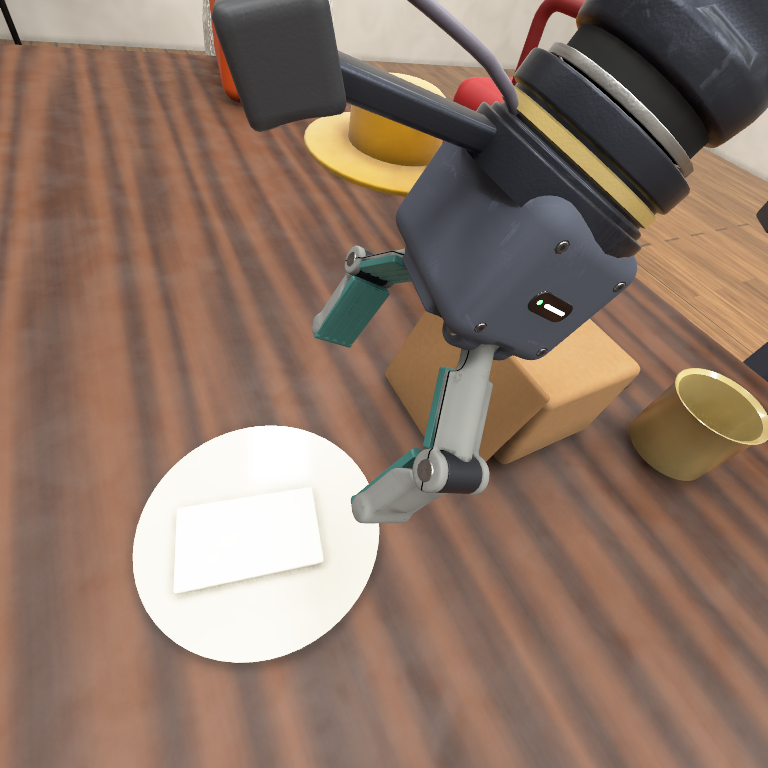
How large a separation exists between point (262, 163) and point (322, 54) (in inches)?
27.03

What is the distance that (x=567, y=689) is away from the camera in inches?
11.29

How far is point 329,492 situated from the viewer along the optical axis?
34.1 centimetres

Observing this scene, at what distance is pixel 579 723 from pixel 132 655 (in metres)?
0.290

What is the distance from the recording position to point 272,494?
0.327 meters

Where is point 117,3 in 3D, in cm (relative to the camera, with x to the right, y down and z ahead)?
(-184.6, -263.6, 290.3)

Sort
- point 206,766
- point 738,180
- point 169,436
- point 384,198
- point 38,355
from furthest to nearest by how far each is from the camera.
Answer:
point 738,180
point 384,198
point 38,355
point 169,436
point 206,766

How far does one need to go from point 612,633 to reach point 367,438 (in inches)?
9.55

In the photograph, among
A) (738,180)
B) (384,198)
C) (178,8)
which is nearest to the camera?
(384,198)

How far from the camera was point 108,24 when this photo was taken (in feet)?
9.704

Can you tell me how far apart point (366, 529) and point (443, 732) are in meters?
0.133

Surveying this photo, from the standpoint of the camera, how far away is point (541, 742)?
0.266 m

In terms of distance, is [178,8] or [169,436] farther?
[178,8]

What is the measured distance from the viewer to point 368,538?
0.323m

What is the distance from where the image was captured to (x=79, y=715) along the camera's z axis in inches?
9.37

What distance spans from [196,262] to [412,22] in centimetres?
462.0

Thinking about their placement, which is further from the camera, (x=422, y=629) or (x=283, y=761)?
(x=422, y=629)

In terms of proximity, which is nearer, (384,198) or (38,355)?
(38,355)

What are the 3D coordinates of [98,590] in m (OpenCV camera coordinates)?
(-0.189, 0.137, 0.277)

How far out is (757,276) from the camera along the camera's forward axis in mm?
2458

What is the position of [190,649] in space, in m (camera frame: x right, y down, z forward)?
(-0.120, 0.165, 0.261)

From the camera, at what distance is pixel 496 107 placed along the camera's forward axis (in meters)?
0.125

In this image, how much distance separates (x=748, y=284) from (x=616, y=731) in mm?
2949
